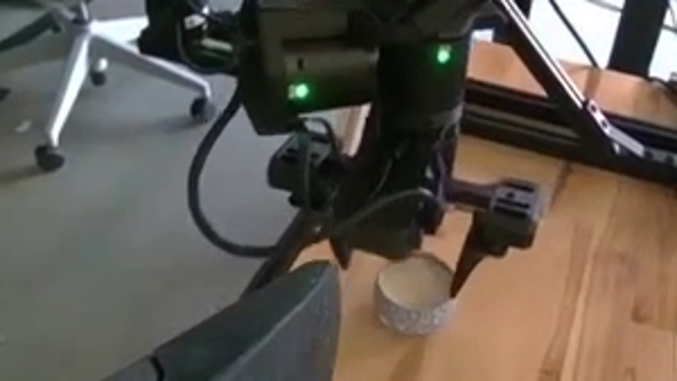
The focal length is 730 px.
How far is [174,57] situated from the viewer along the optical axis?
83.6 centimetres

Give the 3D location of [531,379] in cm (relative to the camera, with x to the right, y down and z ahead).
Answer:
(14.1, 13.9, 52.4)

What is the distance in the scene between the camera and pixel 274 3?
399 millimetres

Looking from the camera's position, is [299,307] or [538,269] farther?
[538,269]

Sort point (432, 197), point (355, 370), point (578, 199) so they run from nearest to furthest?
point (432, 197) < point (355, 370) < point (578, 199)

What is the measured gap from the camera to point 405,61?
41.2 cm

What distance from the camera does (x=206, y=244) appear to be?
1801mm

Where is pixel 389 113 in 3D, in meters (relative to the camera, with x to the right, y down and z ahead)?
(0.031, -0.045, 0.435)

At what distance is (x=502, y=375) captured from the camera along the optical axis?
52.9 cm

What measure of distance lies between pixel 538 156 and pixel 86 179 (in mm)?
1513

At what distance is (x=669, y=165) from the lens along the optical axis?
672 millimetres

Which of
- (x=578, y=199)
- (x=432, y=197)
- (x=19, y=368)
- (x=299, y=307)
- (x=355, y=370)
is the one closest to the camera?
(x=299, y=307)

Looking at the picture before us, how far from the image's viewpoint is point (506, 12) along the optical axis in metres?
0.64

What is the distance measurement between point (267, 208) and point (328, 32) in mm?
1487

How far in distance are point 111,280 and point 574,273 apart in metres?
1.33

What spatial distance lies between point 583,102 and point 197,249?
4.145ft

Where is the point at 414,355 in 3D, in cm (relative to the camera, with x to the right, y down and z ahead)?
(5.8, 12.2, 54.6)

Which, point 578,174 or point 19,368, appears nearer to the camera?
point 578,174

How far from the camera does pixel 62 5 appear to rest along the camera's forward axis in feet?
6.63

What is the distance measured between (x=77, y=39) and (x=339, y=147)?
1855 millimetres

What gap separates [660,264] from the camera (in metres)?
0.60
